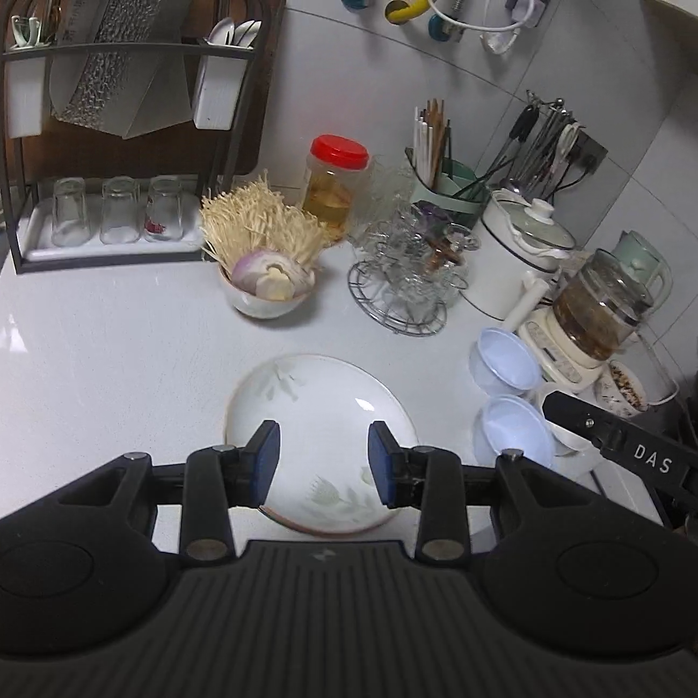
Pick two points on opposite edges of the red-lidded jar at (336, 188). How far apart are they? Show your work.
Real span ~ 8.2 cm
Edge pixels: (305, 178), (355, 195)
Span in pixels = sqrt((355 - 305)**2 + (195 - 178)**2) = 53 px
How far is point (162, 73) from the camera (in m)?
0.34
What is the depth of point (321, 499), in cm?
35.6
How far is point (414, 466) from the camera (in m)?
0.11
